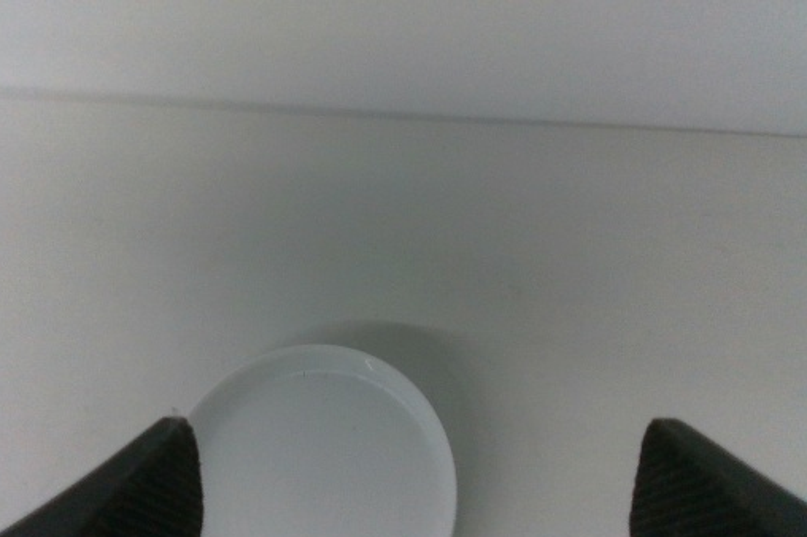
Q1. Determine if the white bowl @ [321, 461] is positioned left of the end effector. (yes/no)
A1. Yes.

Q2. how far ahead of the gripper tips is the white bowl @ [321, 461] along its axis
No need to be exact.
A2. About 0.28 m along the axis.

